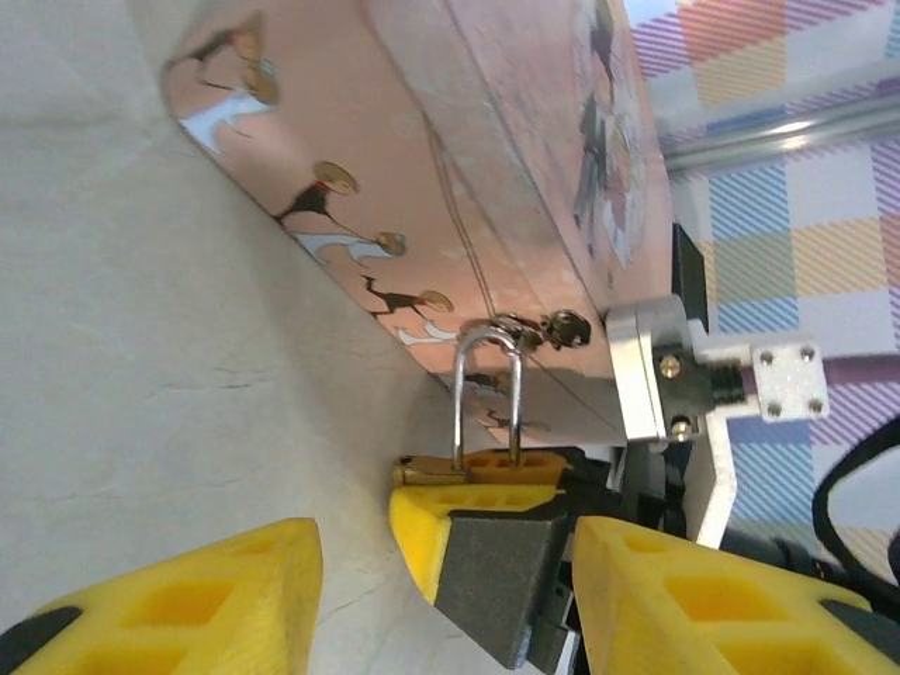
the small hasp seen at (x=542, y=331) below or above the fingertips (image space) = above
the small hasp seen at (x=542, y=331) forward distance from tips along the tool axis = 10.7 centimetres
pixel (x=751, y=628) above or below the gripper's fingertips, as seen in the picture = below
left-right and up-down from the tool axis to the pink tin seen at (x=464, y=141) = right 0.5 centimetres and up 5.7 centimetres
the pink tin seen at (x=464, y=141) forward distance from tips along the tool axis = 7.1 centimetres
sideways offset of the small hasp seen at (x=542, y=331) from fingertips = right 3.4 centimetres
